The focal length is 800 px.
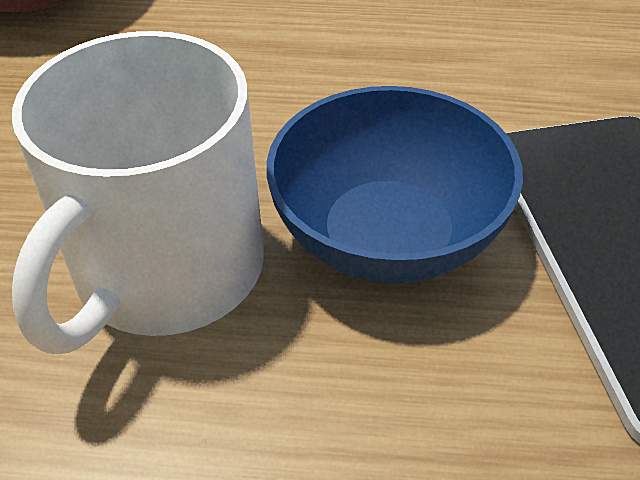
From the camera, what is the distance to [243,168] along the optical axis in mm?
272

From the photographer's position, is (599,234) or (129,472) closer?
(129,472)

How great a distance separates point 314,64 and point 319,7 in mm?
54

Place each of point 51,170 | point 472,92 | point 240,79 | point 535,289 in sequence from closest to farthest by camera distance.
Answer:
1. point 51,170
2. point 240,79
3. point 535,289
4. point 472,92

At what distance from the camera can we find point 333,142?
34.3cm

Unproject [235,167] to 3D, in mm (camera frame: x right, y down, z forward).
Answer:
(-28, -24, 266)

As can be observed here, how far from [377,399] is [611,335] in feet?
0.287

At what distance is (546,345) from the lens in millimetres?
295

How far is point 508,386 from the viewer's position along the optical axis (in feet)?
0.929

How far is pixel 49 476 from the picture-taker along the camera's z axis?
263 mm

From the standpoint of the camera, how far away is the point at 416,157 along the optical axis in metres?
0.347

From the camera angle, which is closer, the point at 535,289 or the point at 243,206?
the point at 243,206

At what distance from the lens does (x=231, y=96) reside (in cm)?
28.8

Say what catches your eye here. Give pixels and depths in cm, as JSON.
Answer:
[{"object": "mug", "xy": [144, 219], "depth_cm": 25.4}]

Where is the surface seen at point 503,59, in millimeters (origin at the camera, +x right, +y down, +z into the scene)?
(95, -94, 415)

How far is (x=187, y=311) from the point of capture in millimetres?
293

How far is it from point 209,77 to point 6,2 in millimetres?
189

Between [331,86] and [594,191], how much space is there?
0.140 metres
